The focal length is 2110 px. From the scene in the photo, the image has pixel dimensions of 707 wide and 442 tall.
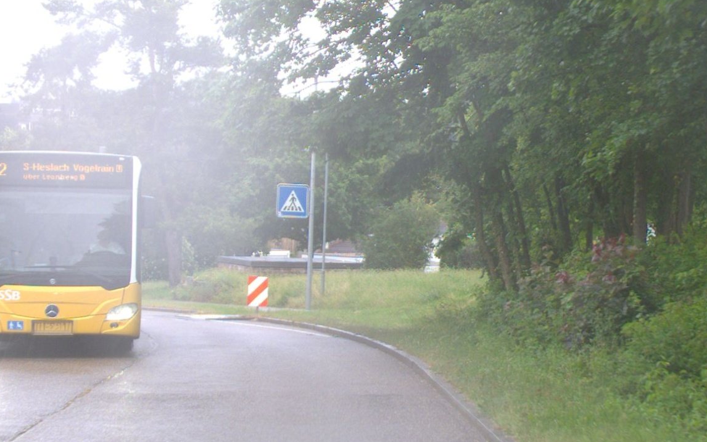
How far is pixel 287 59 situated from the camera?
1409 inches

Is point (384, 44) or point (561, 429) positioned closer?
point (561, 429)

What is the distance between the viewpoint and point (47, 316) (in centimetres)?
3070

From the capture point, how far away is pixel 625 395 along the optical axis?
18893 millimetres

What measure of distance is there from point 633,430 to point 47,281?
1650 cm

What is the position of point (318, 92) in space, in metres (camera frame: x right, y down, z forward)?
(-0.66, -2.39, 39.60)

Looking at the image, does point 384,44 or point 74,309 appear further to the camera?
point 384,44

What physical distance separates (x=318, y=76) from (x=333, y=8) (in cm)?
181

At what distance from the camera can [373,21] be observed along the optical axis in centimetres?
3567

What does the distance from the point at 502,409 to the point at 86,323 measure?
13603mm

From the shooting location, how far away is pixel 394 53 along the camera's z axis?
34713mm

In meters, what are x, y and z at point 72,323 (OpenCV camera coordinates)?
(-4.10, 1.48, 30.79)

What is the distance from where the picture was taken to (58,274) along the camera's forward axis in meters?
30.7

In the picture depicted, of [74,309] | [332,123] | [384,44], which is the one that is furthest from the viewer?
[384,44]

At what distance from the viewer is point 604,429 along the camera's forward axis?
15.6m

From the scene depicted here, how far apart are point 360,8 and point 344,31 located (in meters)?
5.17

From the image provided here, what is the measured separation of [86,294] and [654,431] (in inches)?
664

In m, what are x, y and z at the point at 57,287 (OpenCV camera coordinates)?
(-4.30, 0.96, 30.79)

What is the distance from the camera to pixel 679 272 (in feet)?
97.0

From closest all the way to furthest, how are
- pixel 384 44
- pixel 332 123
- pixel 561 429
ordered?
pixel 561 429 < pixel 332 123 < pixel 384 44

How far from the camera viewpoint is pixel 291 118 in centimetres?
3899

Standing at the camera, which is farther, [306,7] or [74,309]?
[306,7]

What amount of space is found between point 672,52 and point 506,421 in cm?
413
